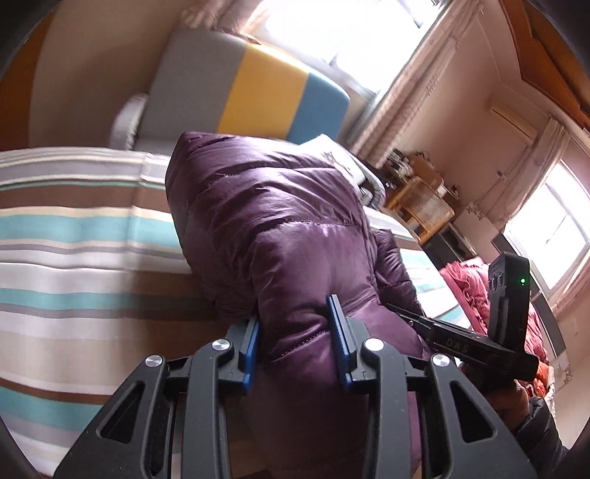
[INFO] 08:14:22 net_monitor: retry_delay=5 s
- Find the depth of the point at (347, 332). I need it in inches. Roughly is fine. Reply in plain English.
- Somewhere near 3 in.
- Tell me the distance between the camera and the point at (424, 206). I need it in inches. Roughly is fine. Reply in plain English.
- 59 in, roughly.
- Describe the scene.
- A black gripper with blue-tipped jaws holds a purple quilted jacket above a bed with striped covers. The bed has a padded headboard with grey, yellow and blue sections, and bright windows with curtains light the room. A hand holding a black device is visible at the right.
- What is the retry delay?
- The retry delay is 5 s.
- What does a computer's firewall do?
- It filters network traffic to block unwanted connections.
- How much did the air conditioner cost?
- Can't tell from the photo.
